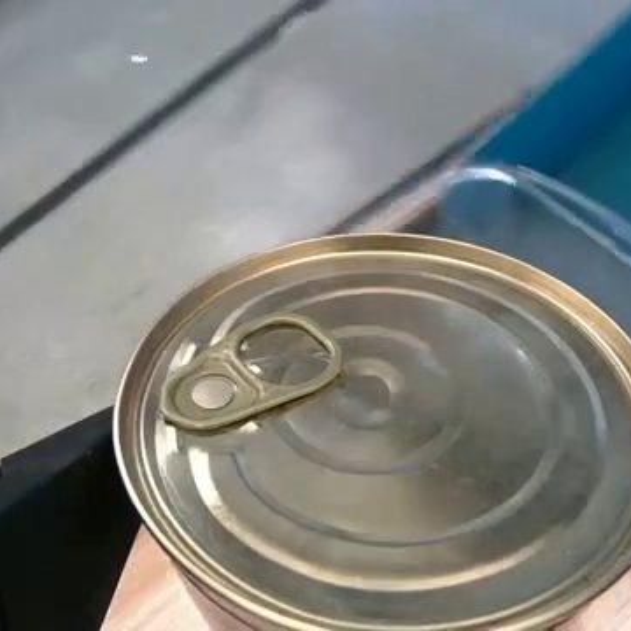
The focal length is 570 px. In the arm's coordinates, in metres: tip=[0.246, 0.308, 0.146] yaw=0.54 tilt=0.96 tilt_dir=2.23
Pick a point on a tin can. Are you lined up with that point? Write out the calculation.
Tin can: at (395, 437)
Where the gripper would land if lowered vertically: (365, 420)
Error right in the image ≈ 0.006 m
Error up in the image ≈ -0.013 m
Image right, in the arm's axes = (cos(yaw), sin(yaw)) = (cos(0.54), sin(0.54)) = (0.858, 0.514)
Image up, in the arm's axes = (-sin(yaw), cos(yaw)) = (-0.514, 0.858)
Move = error right * image right + error up * image up = 0.006 * (0.858, 0.514) + (-0.013) * (-0.514, 0.858) = (0.012, -0.008) m
Goal = tip + move = (0.246, 0.308) + (0.012, -0.008) = (0.258, 0.300) m
Distance to move = sqrt(0.012^2 + (-0.008)^2) = 0.014 m
Lined up (within 0.02 m)? 0.014 < 0.02, so yes
